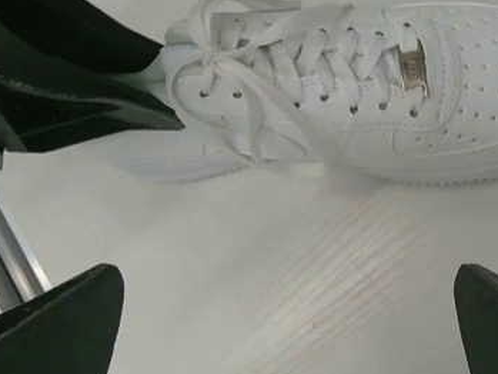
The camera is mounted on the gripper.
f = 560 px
To be level with the white sneaker near [420, 93], the gripper must still advance 12 centimetres.
The white sneaker near [420, 93] is positioned to the gripper's right.
